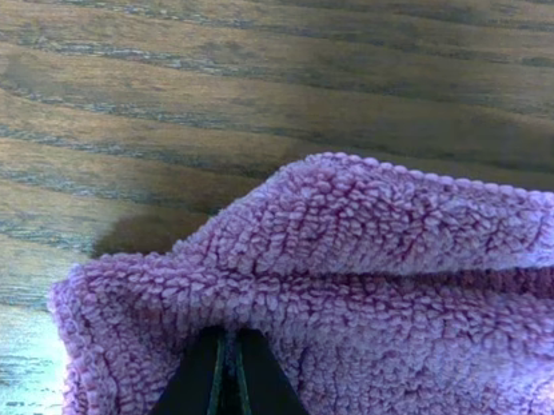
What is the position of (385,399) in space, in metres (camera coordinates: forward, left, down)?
(0.100, -0.023, 0.042)

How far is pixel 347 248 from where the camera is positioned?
3.61 inches

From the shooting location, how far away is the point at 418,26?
0.103 meters

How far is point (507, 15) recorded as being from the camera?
105 millimetres

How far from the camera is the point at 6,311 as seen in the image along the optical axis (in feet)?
0.312

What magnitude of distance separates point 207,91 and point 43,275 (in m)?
0.057

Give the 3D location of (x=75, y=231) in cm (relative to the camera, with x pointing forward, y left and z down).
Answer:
(9.6, 4.7, 0.6)

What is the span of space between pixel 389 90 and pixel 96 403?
94 millimetres

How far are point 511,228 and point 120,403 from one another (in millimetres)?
88

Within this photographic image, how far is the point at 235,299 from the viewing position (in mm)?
89

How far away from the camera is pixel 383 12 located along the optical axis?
0.102 metres

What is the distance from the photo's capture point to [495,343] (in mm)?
97

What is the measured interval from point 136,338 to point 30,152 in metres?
0.049

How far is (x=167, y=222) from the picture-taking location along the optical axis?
0.098 m

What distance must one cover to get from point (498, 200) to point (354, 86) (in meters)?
0.039

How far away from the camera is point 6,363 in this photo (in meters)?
0.095

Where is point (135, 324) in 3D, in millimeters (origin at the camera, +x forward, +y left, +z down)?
(87, 29, 24)

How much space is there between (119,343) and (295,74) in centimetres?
7.1
